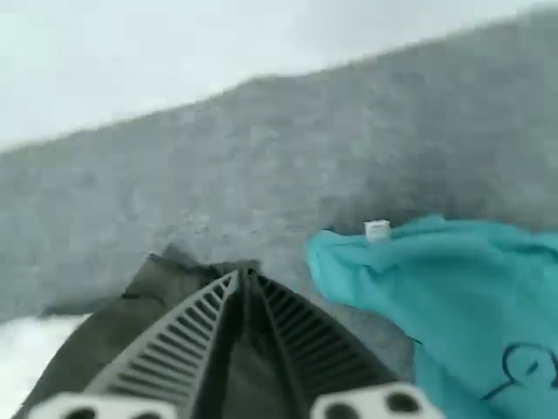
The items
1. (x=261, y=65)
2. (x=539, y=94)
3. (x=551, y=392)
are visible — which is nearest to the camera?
(x=551, y=392)

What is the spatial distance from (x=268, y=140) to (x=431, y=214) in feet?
0.436

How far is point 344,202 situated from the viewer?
281 millimetres

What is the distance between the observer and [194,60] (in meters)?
0.341

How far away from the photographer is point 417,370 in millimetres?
238

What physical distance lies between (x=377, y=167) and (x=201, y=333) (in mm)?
214

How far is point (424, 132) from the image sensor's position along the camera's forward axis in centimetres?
27.8

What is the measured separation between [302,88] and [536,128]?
16.5 centimetres

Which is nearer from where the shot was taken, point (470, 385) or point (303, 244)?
point (470, 385)

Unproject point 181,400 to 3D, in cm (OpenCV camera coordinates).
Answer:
(-1.8, 3.6, 7.7)

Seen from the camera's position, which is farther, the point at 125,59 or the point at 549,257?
the point at 125,59

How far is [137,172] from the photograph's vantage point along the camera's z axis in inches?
13.20

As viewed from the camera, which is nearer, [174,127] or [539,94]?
[539,94]

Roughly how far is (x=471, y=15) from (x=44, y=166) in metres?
0.380

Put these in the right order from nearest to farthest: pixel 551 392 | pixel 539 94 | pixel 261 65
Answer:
pixel 551 392, pixel 539 94, pixel 261 65

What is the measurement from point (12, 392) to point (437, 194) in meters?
0.358

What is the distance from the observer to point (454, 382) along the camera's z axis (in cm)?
23.2

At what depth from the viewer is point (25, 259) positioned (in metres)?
0.344

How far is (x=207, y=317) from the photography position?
0.342 ft

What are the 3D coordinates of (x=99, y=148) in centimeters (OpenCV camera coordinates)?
(-15.8, -5.6, 35.3)

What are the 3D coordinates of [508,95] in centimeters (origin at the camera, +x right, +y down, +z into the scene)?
(15.7, -7.9, 26.8)

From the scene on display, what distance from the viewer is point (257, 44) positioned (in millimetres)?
328

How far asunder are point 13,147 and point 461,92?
15.74 inches
